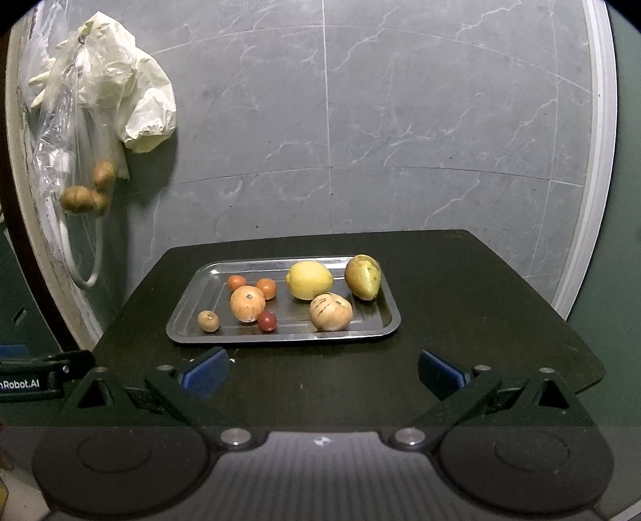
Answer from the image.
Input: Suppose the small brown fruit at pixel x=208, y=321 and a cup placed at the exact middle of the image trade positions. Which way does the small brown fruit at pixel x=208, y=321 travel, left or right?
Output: right
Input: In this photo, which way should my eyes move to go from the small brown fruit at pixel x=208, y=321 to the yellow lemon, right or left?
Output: right
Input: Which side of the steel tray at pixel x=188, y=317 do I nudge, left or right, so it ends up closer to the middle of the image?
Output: left
